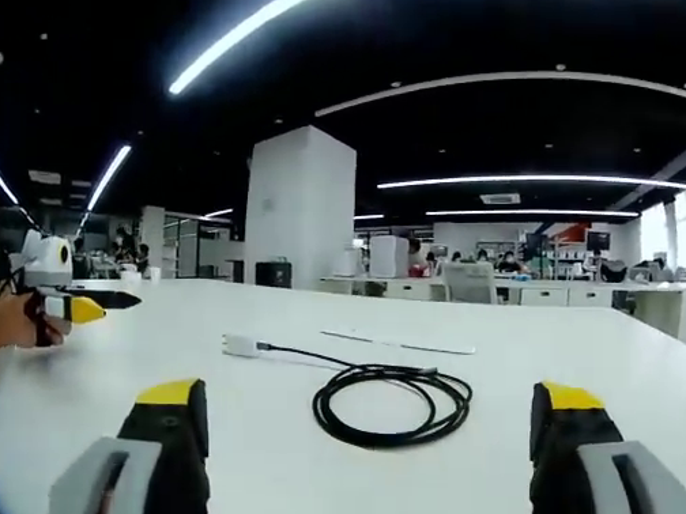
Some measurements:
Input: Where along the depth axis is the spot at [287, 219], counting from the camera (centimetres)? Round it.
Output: 336cm
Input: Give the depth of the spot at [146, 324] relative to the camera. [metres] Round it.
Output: 0.52m
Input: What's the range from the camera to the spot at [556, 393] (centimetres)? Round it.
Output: 8cm
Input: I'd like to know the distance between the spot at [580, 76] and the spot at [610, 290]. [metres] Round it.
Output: 1.93m
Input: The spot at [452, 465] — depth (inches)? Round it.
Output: 6in
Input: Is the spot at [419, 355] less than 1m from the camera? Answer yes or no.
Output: yes
